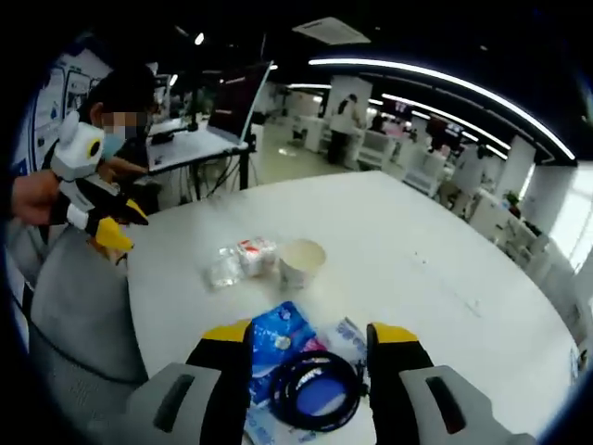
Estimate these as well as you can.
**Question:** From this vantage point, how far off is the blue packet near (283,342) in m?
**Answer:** approx. 0.22 metres

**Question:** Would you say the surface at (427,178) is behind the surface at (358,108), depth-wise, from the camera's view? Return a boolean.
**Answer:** false

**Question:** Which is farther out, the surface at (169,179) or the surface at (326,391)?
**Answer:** the surface at (169,179)

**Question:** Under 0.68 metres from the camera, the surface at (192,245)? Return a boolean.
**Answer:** true

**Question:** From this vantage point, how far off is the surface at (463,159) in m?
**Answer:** approx. 1.83 metres

